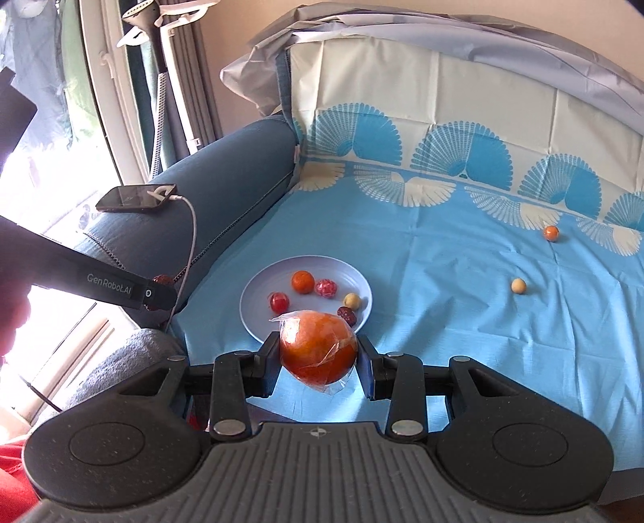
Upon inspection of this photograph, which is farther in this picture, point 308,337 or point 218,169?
point 218,169

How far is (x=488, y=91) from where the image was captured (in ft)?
1.828

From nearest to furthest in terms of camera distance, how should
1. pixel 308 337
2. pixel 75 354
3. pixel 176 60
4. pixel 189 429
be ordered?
1. pixel 189 429
2. pixel 308 337
3. pixel 176 60
4. pixel 75 354

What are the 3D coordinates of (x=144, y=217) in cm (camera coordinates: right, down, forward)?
(-28.8, -8.5, 43.0)

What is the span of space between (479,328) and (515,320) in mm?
72

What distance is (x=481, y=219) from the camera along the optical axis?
60.1 centimetres

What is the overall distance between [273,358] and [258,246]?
1.572 ft

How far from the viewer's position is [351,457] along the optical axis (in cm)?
4.9

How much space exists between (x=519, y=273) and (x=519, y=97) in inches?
17.77

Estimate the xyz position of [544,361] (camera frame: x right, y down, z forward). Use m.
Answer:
(0.326, 0.133, 0.332)

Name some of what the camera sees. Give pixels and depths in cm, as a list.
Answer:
- plate (252,298): 46.8 cm

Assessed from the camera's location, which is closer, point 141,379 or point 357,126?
point 141,379

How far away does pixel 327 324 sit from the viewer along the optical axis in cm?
12.6

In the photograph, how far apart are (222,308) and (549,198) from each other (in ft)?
2.689

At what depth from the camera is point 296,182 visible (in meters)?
0.813

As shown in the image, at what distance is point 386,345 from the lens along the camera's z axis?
0.389 meters

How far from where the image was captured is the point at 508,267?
0.485 metres

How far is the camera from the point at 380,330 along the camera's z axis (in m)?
0.415
